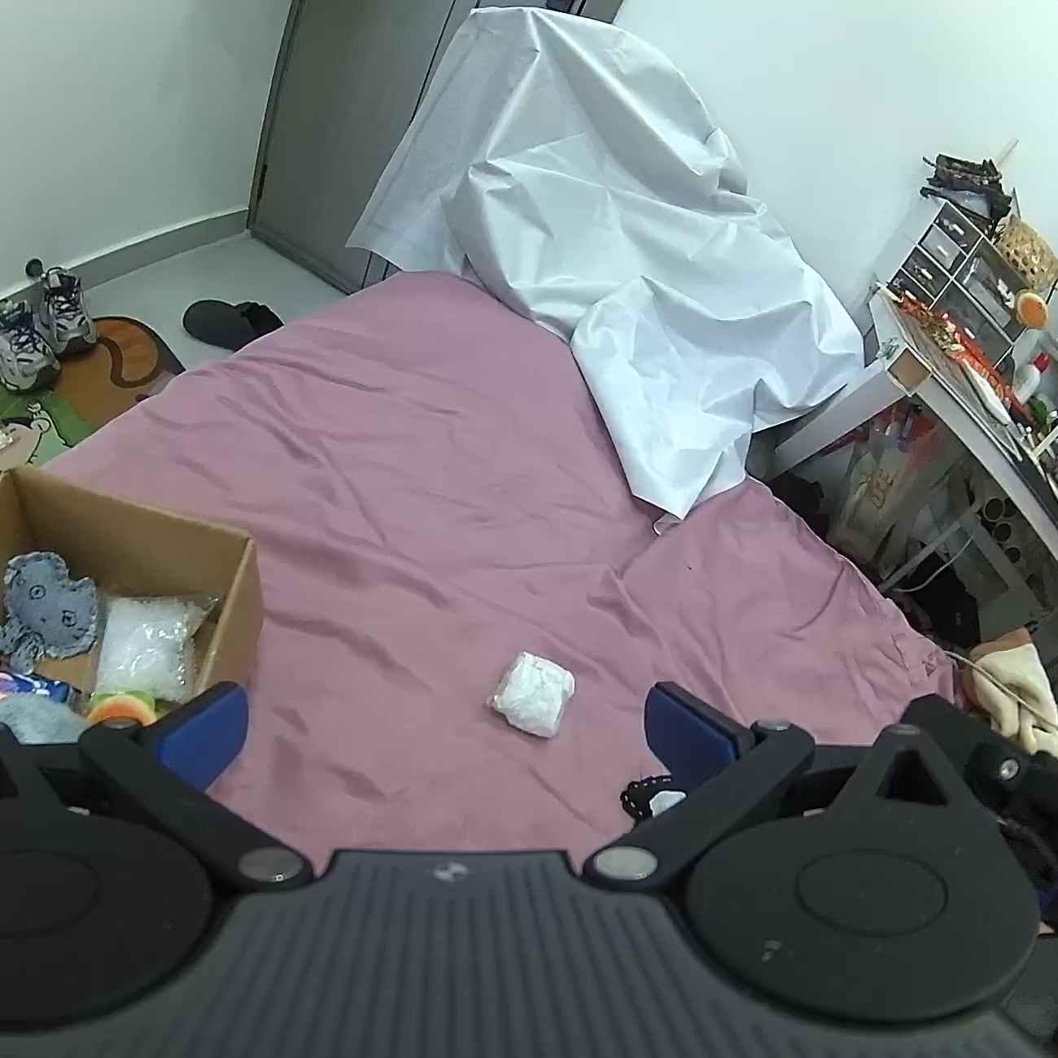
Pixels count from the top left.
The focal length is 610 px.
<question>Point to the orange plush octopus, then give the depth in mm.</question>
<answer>I don't see any orange plush octopus in this image.</answer>
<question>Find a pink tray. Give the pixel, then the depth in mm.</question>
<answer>I can't tell, because I don't see any pink tray.</answer>
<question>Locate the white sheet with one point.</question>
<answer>x=619, y=245</answer>
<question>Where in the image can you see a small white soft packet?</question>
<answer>x=531, y=694</answer>
